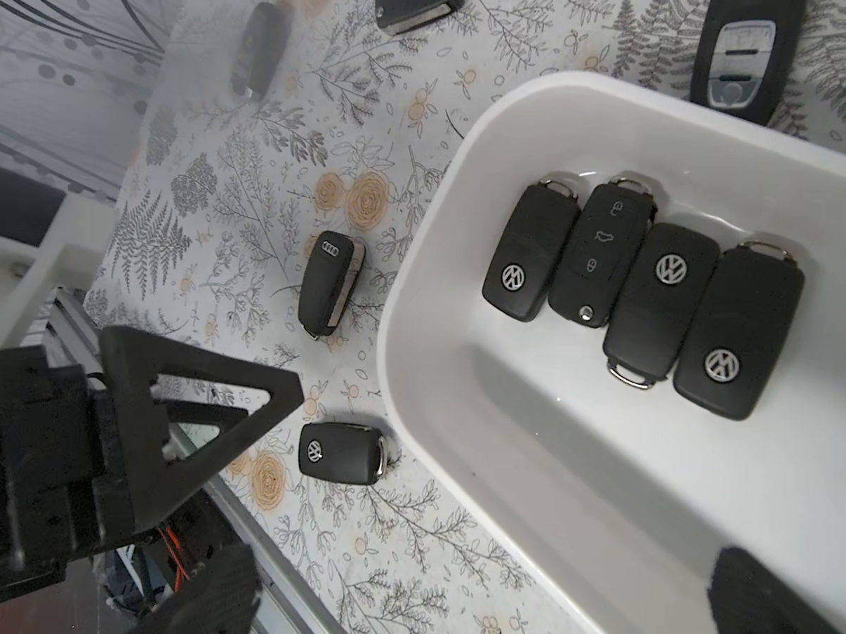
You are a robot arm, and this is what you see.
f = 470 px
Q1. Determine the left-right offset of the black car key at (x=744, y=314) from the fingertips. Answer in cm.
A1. right: 10.3

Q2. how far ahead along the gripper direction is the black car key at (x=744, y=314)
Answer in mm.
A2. 106

